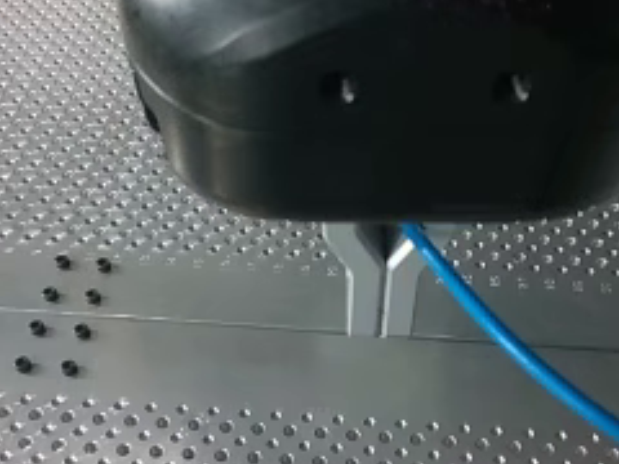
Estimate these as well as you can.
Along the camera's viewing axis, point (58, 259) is 23 inches out.
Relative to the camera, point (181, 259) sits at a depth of 23 inches.
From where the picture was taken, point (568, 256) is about 23 inches away.
